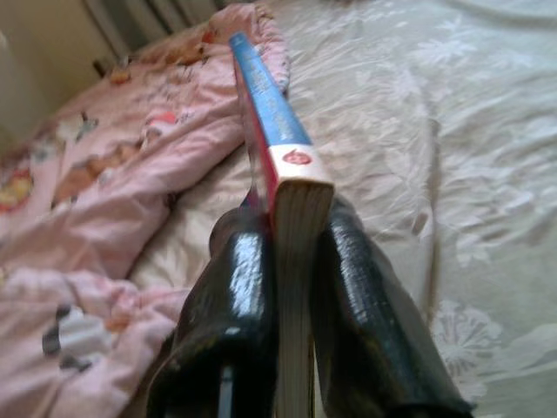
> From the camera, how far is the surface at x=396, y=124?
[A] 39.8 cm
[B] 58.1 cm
[A]
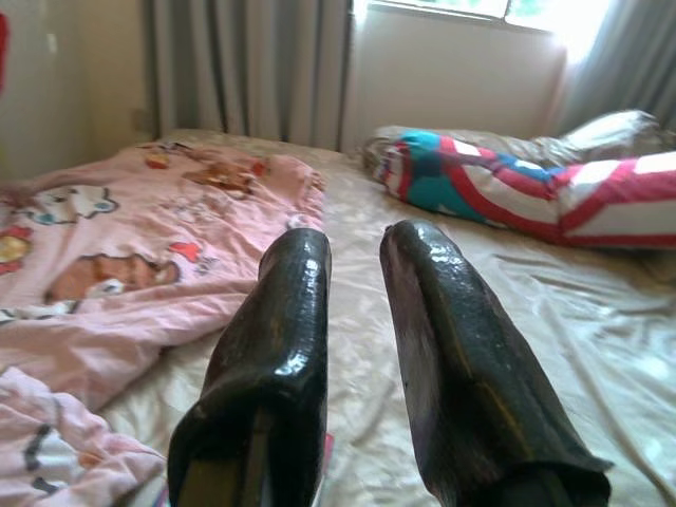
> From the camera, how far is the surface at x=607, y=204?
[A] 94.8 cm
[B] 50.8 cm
[A]
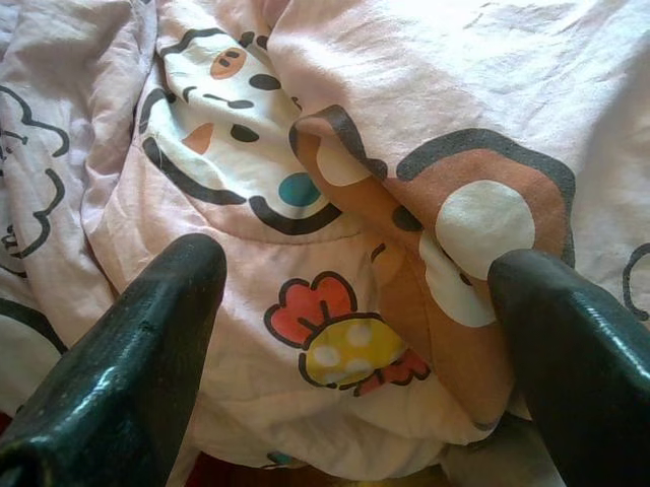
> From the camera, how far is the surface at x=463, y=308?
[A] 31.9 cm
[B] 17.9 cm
[B]
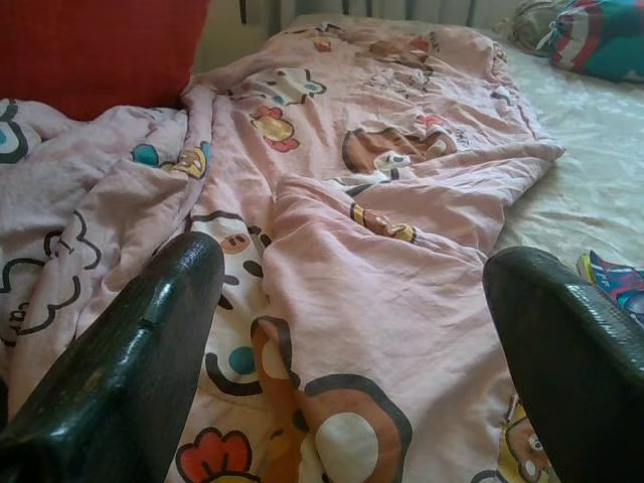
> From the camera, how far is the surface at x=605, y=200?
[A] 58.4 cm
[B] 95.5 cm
[A]
